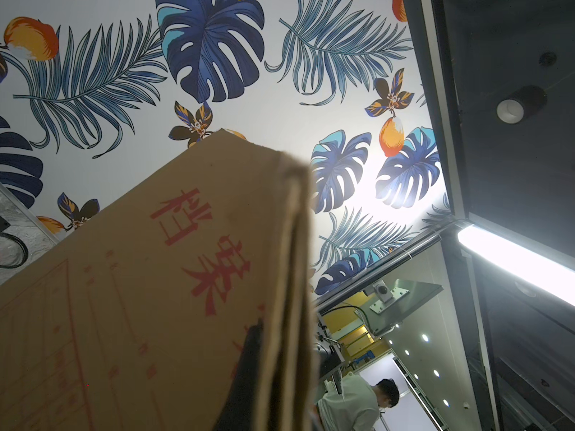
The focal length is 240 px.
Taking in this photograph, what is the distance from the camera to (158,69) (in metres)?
0.475

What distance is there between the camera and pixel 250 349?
0.080 meters

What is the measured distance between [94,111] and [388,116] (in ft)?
2.280

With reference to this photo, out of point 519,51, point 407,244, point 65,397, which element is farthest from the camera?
point 519,51

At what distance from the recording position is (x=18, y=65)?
410mm

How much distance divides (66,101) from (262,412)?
0.652 metres

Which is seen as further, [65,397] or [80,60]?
[80,60]

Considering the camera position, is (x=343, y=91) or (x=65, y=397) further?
(x=343, y=91)

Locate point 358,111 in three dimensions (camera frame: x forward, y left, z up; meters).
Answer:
(0.620, -0.176, 0.248)

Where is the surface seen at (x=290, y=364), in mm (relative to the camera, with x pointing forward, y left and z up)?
(77, 0, -43)

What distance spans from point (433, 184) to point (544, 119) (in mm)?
1932

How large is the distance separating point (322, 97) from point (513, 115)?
1572 mm

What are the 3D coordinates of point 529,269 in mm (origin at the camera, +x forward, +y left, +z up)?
(619, -560, -117)

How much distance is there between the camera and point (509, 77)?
2.076m

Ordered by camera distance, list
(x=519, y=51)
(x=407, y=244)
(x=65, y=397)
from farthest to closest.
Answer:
(x=519, y=51), (x=407, y=244), (x=65, y=397)

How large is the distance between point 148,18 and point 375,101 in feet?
1.759

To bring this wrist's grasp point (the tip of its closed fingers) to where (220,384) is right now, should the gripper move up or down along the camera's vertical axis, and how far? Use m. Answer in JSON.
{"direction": "down", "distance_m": 0.021}

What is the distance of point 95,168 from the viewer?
508 mm

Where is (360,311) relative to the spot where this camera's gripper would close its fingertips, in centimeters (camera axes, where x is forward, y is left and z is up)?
(71.2, -23.8, -23.9)

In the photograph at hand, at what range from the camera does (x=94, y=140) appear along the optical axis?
1.600 ft

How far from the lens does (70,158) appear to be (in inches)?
19.19

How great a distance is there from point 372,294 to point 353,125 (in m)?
0.512

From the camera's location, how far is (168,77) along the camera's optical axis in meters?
0.485

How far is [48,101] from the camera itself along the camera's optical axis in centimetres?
44.3

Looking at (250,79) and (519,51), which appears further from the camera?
(519,51)

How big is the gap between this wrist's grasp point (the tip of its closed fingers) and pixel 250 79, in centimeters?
55.2

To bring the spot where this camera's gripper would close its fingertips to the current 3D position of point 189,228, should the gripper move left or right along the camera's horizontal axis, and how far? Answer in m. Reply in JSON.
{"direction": "left", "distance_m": 0.051}
